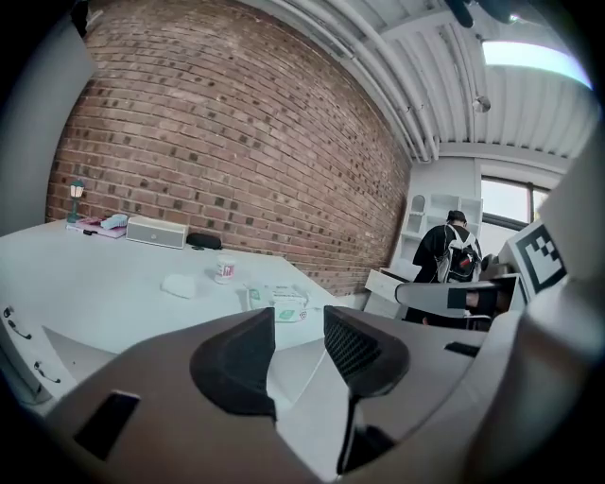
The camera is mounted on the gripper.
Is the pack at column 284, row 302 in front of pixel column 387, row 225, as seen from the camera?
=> Yes
